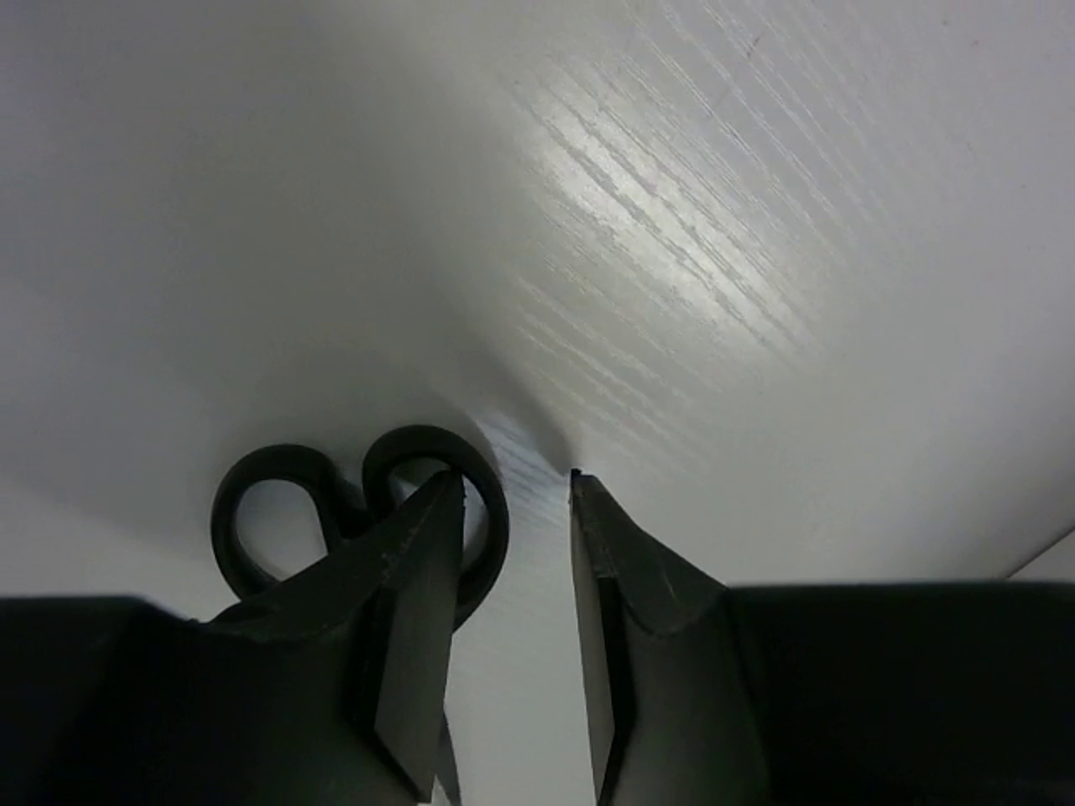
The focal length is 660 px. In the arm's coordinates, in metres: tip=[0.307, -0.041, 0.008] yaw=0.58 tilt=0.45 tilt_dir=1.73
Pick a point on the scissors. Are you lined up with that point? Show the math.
Scissors: at (299, 465)
Going straight down, the gripper lands at: (511, 478)
Gap right in the picture ≈ -0.045 m
Gap up in the picture ≈ 0.012 m
Picture right, in the arm's axes = (cos(yaw), sin(yaw)) = (cos(0.58), sin(0.58)) = (0.836, 0.548)
Picture up, in the arm's axes = (-sin(yaw), cos(yaw)) = (-0.548, 0.836)
Move = gap right × picture right + gap up × picture up = -0.045 × (0.836, 0.548) + 0.012 × (-0.548, 0.836) = (-0.044, -0.015) m
Target = tip + move = (0.307, -0.041) + (-0.044, -0.015) = (0.263, -0.056) m
Length of the move = √((-0.044)² + (-0.015)²) = 0.046 m
Lined up (within 0.02 m)? 0.046 ≥ 0.02, so no
